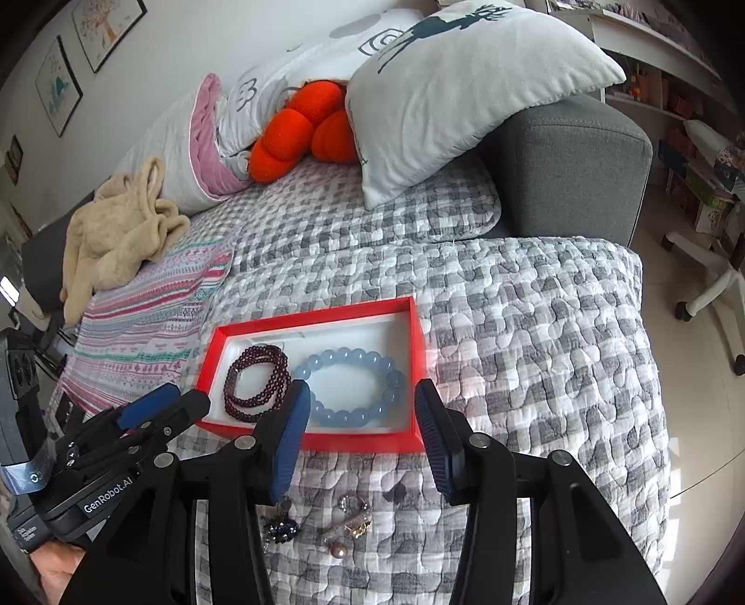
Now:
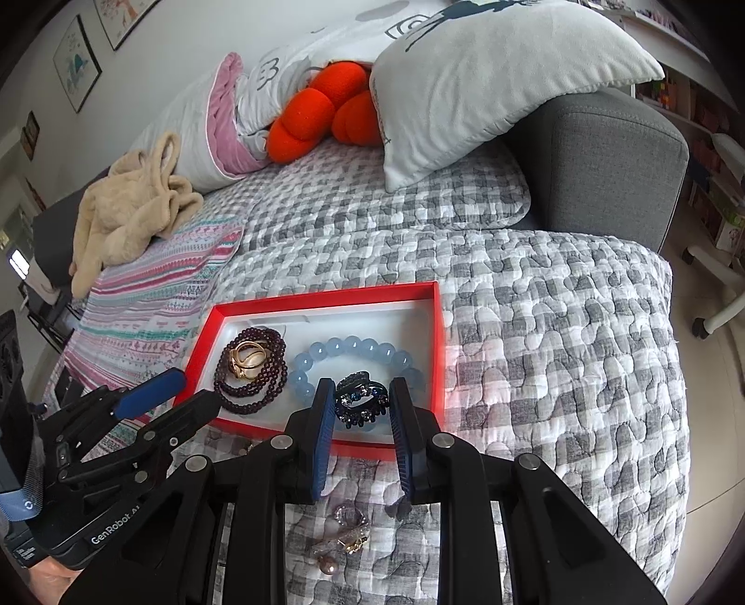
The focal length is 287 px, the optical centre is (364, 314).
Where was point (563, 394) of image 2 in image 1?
[533, 385]
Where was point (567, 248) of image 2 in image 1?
[534, 253]
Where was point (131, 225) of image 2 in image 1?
[121, 249]
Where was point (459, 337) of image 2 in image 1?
[437, 342]
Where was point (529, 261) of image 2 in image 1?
[499, 268]
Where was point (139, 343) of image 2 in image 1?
[139, 365]
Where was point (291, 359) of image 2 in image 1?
[292, 370]
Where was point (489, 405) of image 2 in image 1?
[467, 399]
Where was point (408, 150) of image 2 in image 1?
[384, 169]
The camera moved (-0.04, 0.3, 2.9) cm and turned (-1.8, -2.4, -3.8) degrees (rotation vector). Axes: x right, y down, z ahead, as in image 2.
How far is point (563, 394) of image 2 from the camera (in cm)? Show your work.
In image 1: (533, 385)
Lens distortion: too large to triangulate
Depth by eye ≈ 14.7 cm
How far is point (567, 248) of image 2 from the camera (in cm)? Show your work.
In image 1: (534, 253)
Lens distortion: too large to triangulate
Depth by eye ≈ 20.8 cm
